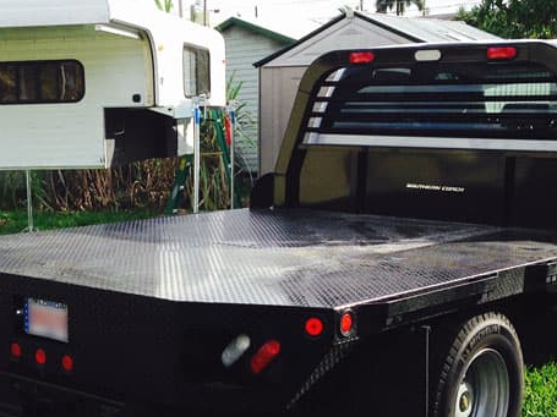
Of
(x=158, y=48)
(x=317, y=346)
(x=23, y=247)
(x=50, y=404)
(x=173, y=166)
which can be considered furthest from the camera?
(x=173, y=166)

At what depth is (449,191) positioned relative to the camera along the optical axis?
16.0 feet

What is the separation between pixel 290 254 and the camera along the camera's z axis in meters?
3.76

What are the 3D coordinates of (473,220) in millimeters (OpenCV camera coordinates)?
(1058, 66, 4775)

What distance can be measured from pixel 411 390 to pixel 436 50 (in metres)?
2.37

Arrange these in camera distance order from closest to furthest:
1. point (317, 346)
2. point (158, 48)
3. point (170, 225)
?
1. point (317, 346)
2. point (170, 225)
3. point (158, 48)

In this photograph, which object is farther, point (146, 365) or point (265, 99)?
point (265, 99)

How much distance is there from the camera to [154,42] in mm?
8380

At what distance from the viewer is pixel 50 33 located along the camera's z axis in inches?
325

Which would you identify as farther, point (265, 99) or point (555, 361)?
point (265, 99)

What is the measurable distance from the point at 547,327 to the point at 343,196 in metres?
1.57

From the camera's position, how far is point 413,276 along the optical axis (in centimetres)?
321

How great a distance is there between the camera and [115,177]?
13.7 meters

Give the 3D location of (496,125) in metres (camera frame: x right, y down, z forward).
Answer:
(1.21, -0.46, 4.86)

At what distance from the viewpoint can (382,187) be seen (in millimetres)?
5168

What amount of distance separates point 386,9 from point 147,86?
5256 centimetres

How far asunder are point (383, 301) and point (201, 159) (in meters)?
10.2

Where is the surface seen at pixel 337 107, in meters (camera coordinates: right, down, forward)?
(0.37, -0.64, 5.47)

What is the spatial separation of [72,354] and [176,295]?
1.73 feet

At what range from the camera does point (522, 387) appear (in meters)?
3.81

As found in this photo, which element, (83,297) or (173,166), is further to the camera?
(173,166)

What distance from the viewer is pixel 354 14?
13.6 meters

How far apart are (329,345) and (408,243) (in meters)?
1.45
